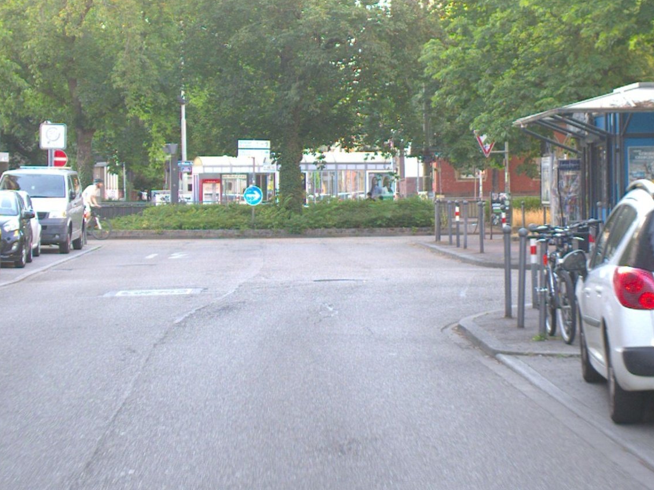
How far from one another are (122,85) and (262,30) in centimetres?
523

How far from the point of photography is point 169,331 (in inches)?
808

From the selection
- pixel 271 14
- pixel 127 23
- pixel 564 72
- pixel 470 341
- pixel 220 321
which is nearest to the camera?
pixel 470 341

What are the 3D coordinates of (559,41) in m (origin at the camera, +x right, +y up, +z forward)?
(5.88, 5.12, 50.24)

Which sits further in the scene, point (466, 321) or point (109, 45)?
point (109, 45)

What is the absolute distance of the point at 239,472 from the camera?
10.6 metres

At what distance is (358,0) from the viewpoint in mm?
61807

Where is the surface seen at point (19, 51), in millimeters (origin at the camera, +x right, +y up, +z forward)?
(-9860, 6192, 63489)

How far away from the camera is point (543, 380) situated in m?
15.7

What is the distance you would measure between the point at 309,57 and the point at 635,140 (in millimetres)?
27023

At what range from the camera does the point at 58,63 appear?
6518cm

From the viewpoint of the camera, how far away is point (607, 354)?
14539mm

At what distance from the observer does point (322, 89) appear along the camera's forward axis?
61.5 metres

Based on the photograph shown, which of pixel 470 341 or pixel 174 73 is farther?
pixel 174 73

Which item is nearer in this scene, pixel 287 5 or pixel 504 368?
pixel 504 368

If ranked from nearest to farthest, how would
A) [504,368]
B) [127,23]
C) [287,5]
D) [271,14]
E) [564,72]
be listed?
[504,368] → [564,72] → [287,5] → [271,14] → [127,23]

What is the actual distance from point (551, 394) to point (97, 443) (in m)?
4.49

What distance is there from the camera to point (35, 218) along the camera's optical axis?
37620 millimetres

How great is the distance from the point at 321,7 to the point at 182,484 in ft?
176

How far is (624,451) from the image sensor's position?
11767 millimetres

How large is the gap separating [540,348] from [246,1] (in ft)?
155

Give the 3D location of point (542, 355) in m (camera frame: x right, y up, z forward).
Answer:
(1.88, -0.96, 17.36)

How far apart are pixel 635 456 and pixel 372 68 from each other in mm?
50770
